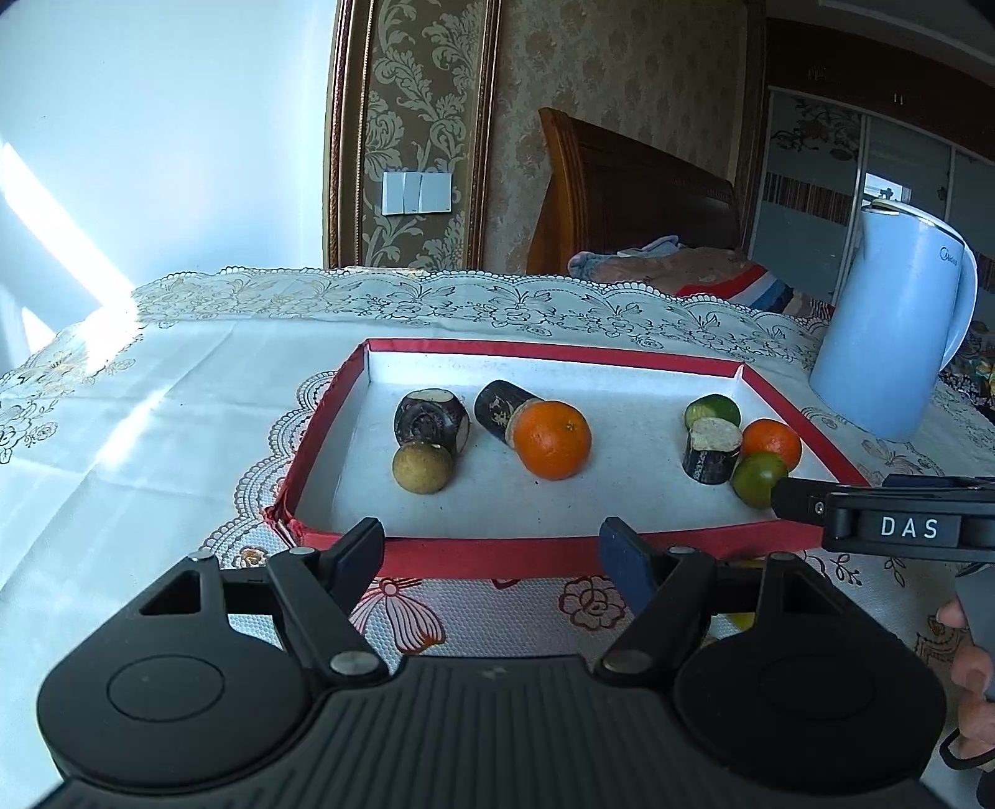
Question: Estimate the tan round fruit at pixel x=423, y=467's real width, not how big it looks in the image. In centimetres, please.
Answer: About 3.1cm, judging by the image.

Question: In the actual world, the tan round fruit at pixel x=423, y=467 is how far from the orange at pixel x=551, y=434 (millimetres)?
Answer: About 69mm.

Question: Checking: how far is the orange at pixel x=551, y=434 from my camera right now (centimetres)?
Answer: 24.3cm.

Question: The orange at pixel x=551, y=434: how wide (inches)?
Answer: About 1.7in.

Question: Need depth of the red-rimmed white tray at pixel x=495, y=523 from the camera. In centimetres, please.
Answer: It's roughly 22.7cm from the lens.

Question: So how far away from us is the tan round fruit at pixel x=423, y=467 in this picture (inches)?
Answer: The depth is 8.8in.

